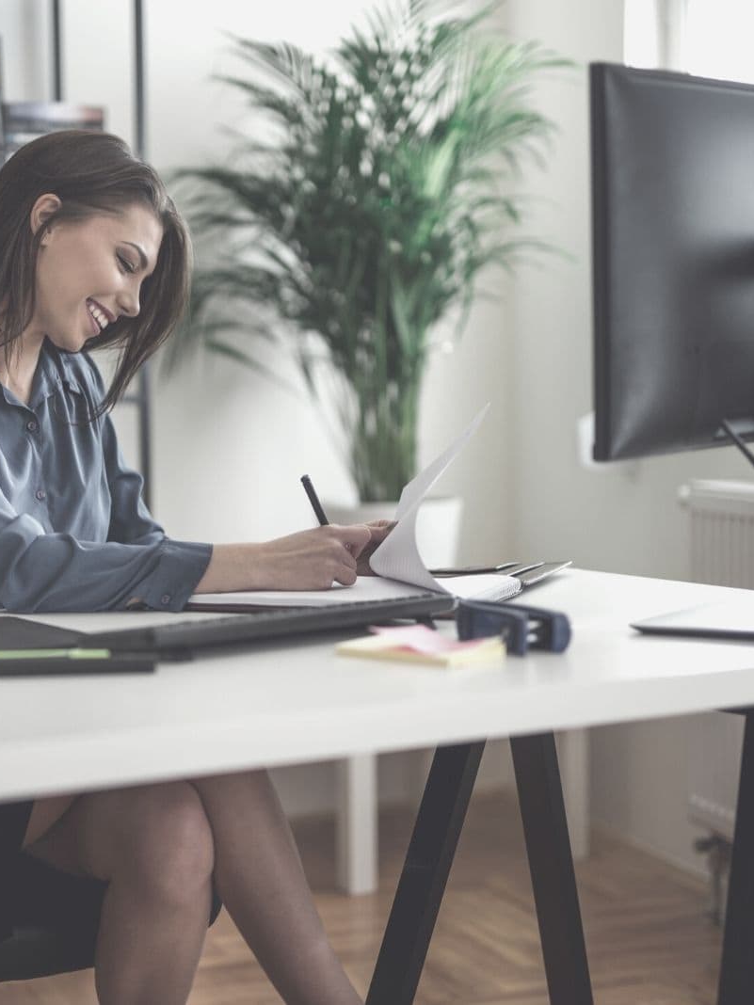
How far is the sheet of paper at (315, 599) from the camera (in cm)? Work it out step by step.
Edges: (194, 610), (419, 587)
Real size ≈ 21.1 cm
Apparent size = √((419 - 194)² + (610 - 587)²) = 226 px
Focal length ≈ 1540 px
Depth = focal length × real size / apparent size = 1540 × 21.1 / 226 = 143.8 cm
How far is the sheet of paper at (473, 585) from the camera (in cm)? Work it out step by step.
Edges: (441, 587), (521, 587)
Real size ≈ 7.7 cm
Apparent size = 521 - 441 = 80 px
Depth = focal length × real size / apparent size = 1540 × 7.7 / 80 = 148.2 cm
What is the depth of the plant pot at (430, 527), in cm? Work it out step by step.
Edges: (328, 520), (463, 520)
Real size ≈ 27.1 cm
Apparent size = 463 - 328 = 135 px
Depth = focal length × real size / apparent size = 1540 × 27.1 / 135 = 309.1 cm
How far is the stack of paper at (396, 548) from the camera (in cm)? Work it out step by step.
Edges: (190, 605), (488, 413)
Real size ≈ 33.3 cm
Apparent size = √((488 - 190)² + (605 - 413)²) = 354 px
Depth = focal length × real size / apparent size = 1540 × 33.3 / 354 = 144.9 cm
